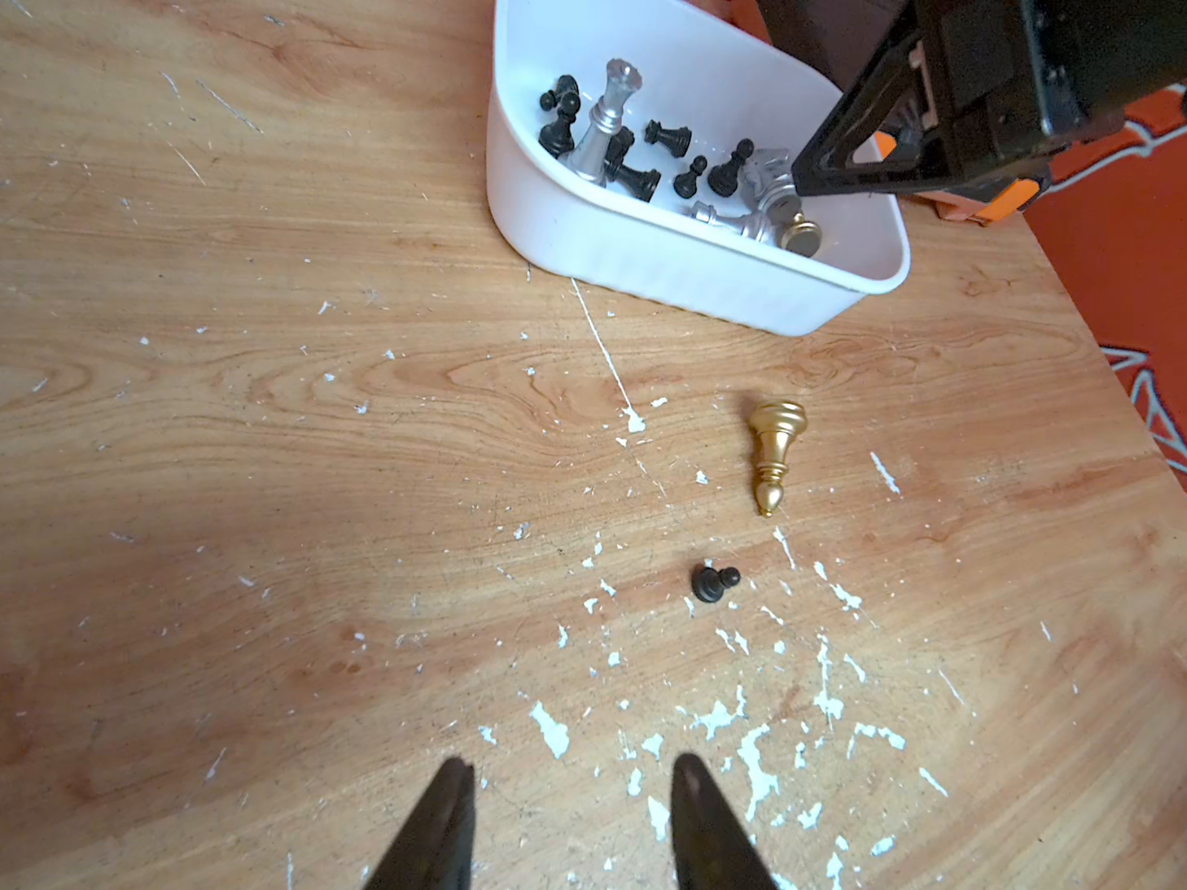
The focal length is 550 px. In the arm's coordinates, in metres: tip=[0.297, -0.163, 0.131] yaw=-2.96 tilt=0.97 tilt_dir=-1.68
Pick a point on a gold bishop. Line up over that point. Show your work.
Gold bishop: pixel (772, 451)
Where the gripper would land: (444, 764)
Error right in the image ≈ 0.155 m
Error up in the image ≈ 0.136 m
Image right, in the arm's axes = (cos(yaw), sin(yaw)) = (cos(-2.96), sin(-2.96)) = (-0.984, -0.181)
Image up, in the arm's axes = (-sin(yaw), cos(yaw)) = (0.181, -0.984)
Move = error right × image right + error up × image up = 0.155 × (-0.984, -0.181) + 0.136 × (0.181, -0.984) = (-0.128, -0.162) m
Goal = tip + move = (0.297, -0.163) + (-0.128, -0.162) = (0.169, -0.325) m
Length of the move = √((-0.128)² + (-0.162)²) = 0.206 m
Lined up to begin with (within 0.02 m)? 0.206 ≥ 0.02, so no
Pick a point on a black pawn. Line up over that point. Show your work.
Black pawn: pixel (715, 581)
Where the gripper would land: (444, 764)
Error right in the image ≈ 0.114 m
Error up in the image ≈ 0.069 m
Image right, in the arm's axes = (cos(yaw), sin(yaw)) = (cos(-2.96), sin(-2.96)) = (-0.984, -0.181)
Image up, in the arm's axes = (-sin(yaw), cos(yaw)) = (0.181, -0.984)
Move = error right × image right + error up × image up = 0.114 × (-0.984, -0.181) + 0.069 × (0.181, -0.984) = (-0.100, -0.089) m
Goal = tip + move = (0.297, -0.163) + (-0.100, -0.089) = (0.197, -0.252) m
Length of the move = √((-0.100)² + (-0.089)²) = 0.134 m
Lined up to begin with (within 0.02 m)? 0.134 ≥ 0.02, so no
